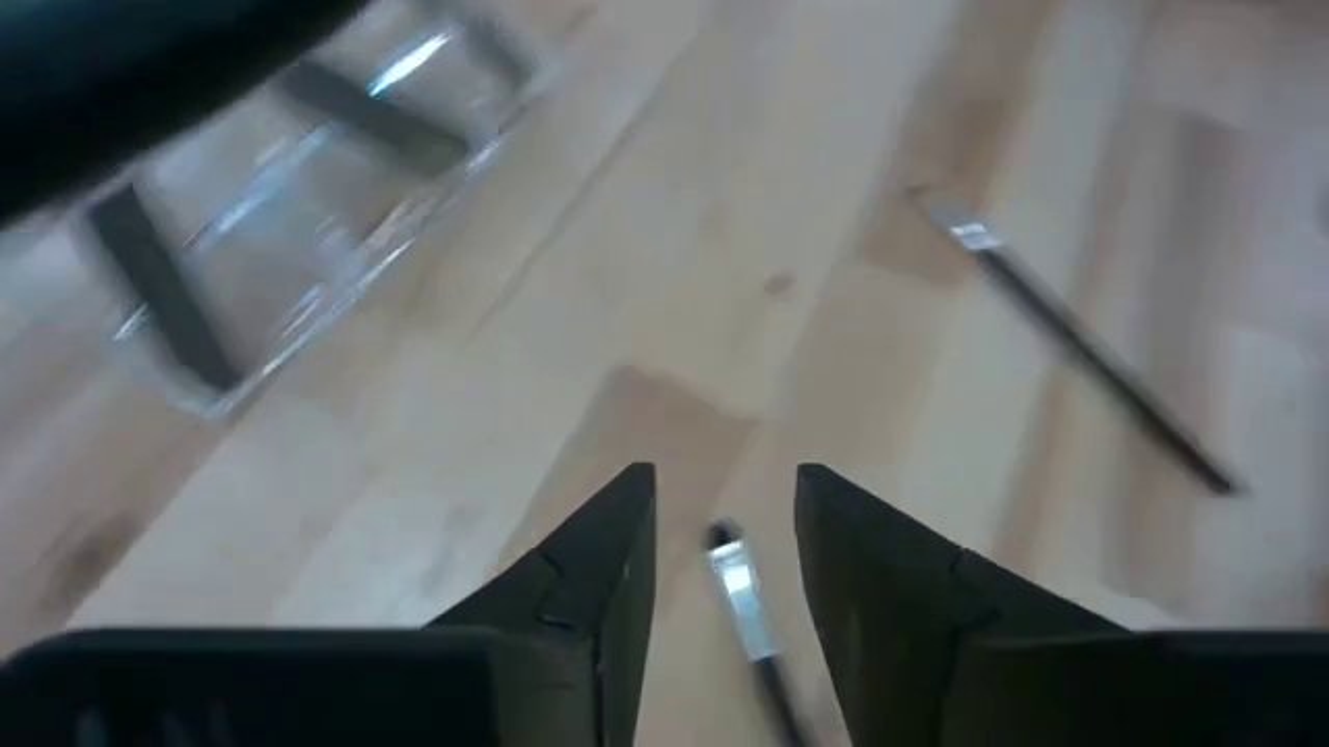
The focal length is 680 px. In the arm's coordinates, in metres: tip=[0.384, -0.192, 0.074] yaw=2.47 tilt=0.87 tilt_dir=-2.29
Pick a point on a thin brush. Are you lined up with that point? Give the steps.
Thin brush: pixel (742, 611)
Going straight down, the gripper lands at: (689, 604)
Gap right in the image ≈ 0.015 m
Gap up in the image ≈ -0.001 m
Image right, in the arm's axes = (cos(yaw), sin(yaw)) = (cos(2.47), sin(2.47)) = (-0.783, 0.622)
Image up, in the arm's axes = (-sin(yaw), cos(yaw)) = (-0.622, -0.783)
Move = gap right × image right + gap up × image up = 0.015 × (-0.783, 0.622) + (-0.001) × (-0.622, -0.783) = (-0.011, 0.010) m
New position = tip + move = (0.384, -0.192) + (-0.011, 0.010) = (0.373, -0.182) m
Length of the move = √((-0.011)² + 0.010²) = 0.015 m
Lined up (within 0.02 m)? 0.015 < 0.02, so yes
